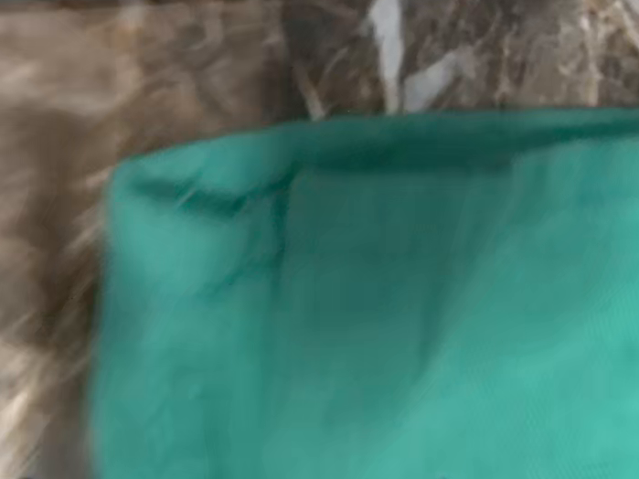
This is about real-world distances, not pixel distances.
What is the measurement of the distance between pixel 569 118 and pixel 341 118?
0.06 metres

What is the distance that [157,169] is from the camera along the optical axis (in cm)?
11.3

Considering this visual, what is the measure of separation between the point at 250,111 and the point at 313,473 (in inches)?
2.95

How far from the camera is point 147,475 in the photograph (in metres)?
0.13

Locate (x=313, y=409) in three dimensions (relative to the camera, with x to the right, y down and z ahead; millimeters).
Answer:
(-2, 34, 137)

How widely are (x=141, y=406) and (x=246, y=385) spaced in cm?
2.2

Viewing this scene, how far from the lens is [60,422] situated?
0.389ft

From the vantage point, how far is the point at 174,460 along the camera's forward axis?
0.13 metres

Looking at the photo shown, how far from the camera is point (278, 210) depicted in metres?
0.12

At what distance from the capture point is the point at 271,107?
0.12 meters

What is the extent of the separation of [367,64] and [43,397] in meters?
0.09

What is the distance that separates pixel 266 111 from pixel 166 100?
0.78 inches

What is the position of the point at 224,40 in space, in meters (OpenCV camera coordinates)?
(-0.018, -0.036, 0.113)

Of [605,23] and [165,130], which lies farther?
[605,23]

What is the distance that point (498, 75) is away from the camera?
137 millimetres

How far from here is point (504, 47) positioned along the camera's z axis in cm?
13.6

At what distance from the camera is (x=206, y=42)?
0.11m

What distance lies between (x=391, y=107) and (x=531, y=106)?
0.04m

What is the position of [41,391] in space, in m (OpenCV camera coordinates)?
(-0.054, 0.027, 0.116)
